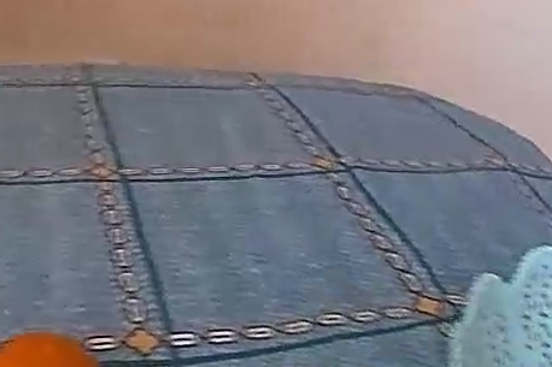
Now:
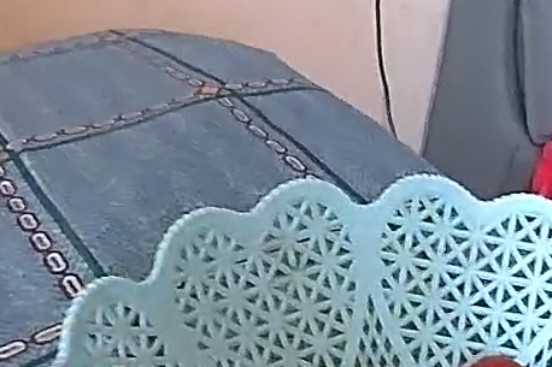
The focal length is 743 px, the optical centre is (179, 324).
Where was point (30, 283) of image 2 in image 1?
[373, 271]
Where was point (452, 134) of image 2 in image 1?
out of view
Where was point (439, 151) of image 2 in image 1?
out of view
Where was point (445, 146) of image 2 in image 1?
out of view
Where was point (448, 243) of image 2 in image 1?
out of view
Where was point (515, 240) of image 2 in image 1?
out of view
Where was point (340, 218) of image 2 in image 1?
out of view
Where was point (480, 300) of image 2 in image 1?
out of view
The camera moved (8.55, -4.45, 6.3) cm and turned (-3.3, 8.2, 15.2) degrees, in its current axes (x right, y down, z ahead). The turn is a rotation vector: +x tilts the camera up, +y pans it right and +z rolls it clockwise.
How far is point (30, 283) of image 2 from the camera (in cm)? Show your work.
In image 1: (373, 271)
Lens distortion: too large to triangulate
Estimated depth ≈ 27.3 cm
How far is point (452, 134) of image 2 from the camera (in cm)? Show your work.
In image 1: out of view, so can't triangulate
Estimated depth ≈ 150.9 cm
